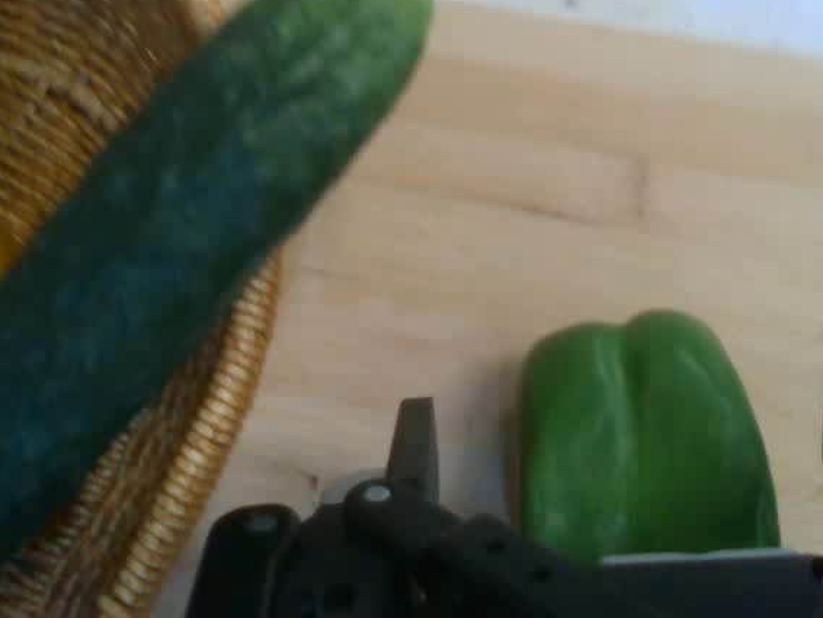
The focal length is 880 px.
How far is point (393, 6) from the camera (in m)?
0.174
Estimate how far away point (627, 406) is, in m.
0.210
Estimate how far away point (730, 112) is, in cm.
29.3
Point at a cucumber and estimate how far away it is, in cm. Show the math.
Position in the image: (236, 146)
Edge pixels: (95, 160), (244, 283)
Size in pixels = sqrt((244 - 95)**2 + (283 - 160)**2) = 193 px
Real size ~ 3.7 cm
Distance = focal length * real size / size in pixels = 880 * 3.7 / 193 = 16.9 cm
